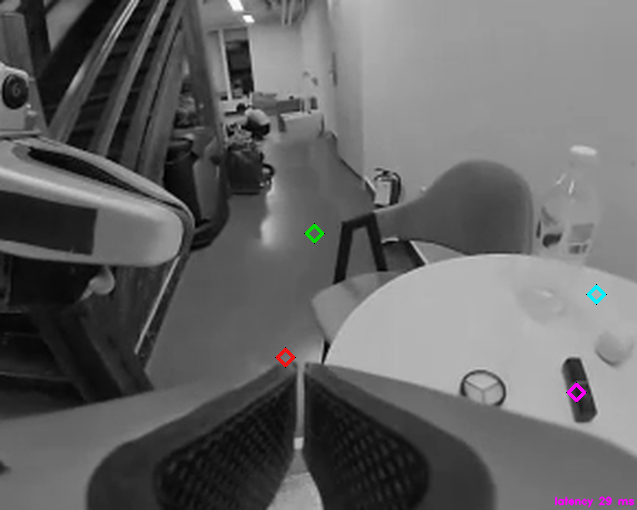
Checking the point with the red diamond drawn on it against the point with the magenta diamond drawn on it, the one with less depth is the point with the magenta diamond drawn on it.
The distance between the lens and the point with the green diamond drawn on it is 225.7 cm.
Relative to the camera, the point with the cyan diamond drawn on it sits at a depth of 43.4 cm.
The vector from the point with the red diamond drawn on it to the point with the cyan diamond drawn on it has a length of 116.4 cm.
